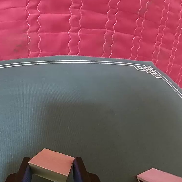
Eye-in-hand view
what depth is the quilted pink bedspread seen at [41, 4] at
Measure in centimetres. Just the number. 28.5
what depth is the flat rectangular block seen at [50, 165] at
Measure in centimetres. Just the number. 9.2
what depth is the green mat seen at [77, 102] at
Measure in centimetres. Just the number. 22.2
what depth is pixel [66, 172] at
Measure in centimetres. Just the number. 9.0
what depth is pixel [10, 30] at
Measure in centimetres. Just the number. 28.3
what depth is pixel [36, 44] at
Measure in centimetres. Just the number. 32.6
